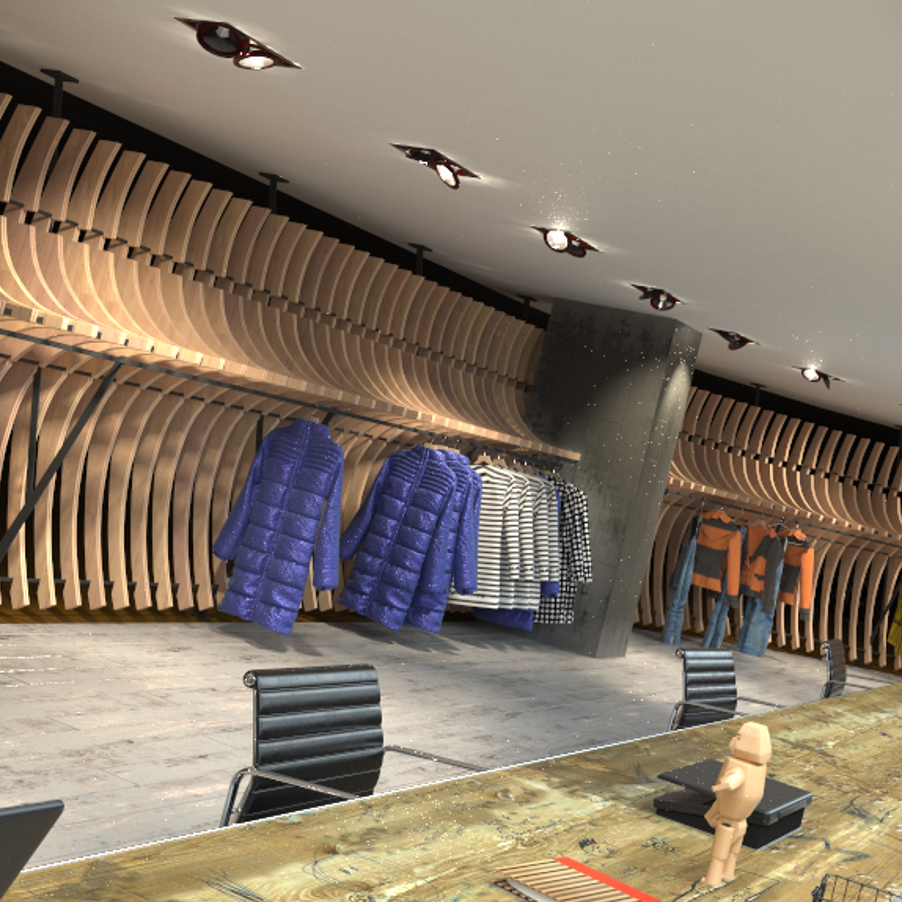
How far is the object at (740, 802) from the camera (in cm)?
257.9
